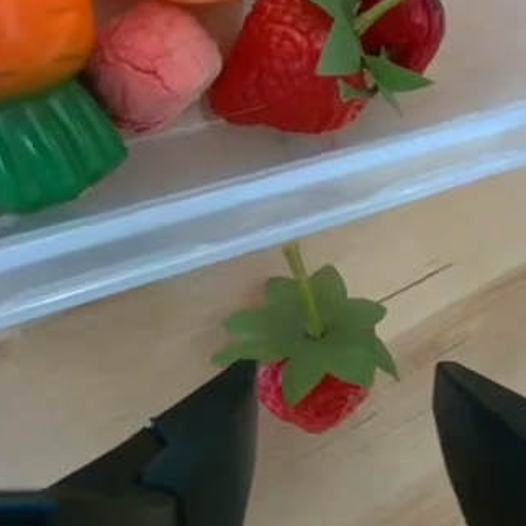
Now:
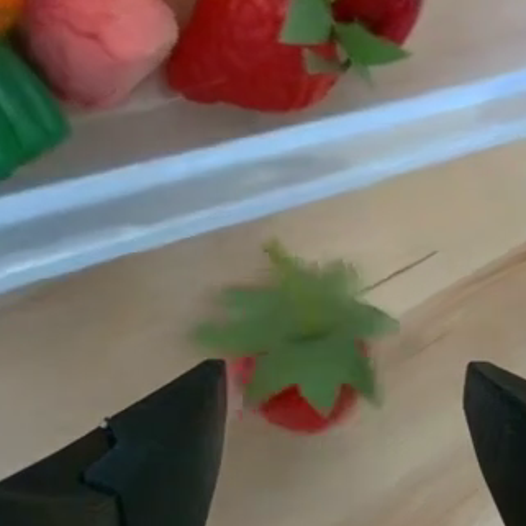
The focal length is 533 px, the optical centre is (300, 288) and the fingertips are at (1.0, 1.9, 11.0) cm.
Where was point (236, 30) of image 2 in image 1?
[276, 62]
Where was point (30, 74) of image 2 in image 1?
[94, 105]
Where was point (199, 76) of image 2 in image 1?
[241, 102]
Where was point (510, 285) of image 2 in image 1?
out of view
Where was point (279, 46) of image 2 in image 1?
[315, 77]
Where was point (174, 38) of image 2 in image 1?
[219, 68]
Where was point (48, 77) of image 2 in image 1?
[109, 107]
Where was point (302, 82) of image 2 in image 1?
[334, 108]
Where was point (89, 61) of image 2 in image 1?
[146, 94]
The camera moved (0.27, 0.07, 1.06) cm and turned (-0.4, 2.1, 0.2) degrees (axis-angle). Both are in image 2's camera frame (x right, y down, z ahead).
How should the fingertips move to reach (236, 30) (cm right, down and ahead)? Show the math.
Match in image 1: (276, 62)
Lens distortion: small
With the camera's turn undone = (276, 62) rotated by (0.4, -2.1, -0.2) degrees = (255, 57)
Parallax in y = 57 - 30 = 27 px
Pixels from centre = 57 - 288 = -231 px
Depth = (focal length × move down - pixels from centre × move ahead) / parallax = (533 × 0.07 - (-231) × 1.06) / 27 = (37.31 - (-244.86)) / 27 = 282.17 / 27 = 10.5 cm
Right of the camera = (x - centre x) × depth / focal length = (236 - 300) × 10.5 / 533 = -1.3 cm
Down from the camera = (y - centre y) × depth / focal length = (30 - 288) × 10.5 / 533 = -5.1 cm
From the fingertips = (right, down, depth) - fingertips = (-1.3, -5.1, 10.5) - (1.0, 1.9, 11.0) = (-2.3, -7.0, -0.5) cm
Would the fingertips close on that exact spot? no
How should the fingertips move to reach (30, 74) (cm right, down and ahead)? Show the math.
Match in image 1: (94, 105)
Lens distortion: small
With the camera's turn undone = (94, 105) rotated by (0.4, -2.1, -0.2) degrees = (70, 99)
Parallax in x = 70 - 30 = 40 px
Pixels from centre = 70 - 300 = -230 px
Depth = (focal length × move right - pixels from centre × move ahead) / parallax = (533 × 0.27 - (-230) × 1.06) / 40 = (143.91 - (-243.8)) / 40 = 387.71 / 40 = 9.7 cm
Right of the camera = (x - centre x) × depth / focal length = (30 - 300) × 9.7 / 533 = -4.9 cm
Down from the camera = (y - centre y) × depth / focal length = (74 - 288) × 9.7 / 533 = -3.9 cm
From the fingertips = (right, down, depth) - fingertips = (-4.9, -3.9, 9.7) - (1.0, 1.9, 11.0) = (-5.9, -5.8, -1.3) cm
Would the fingertips close on that exact spot? no
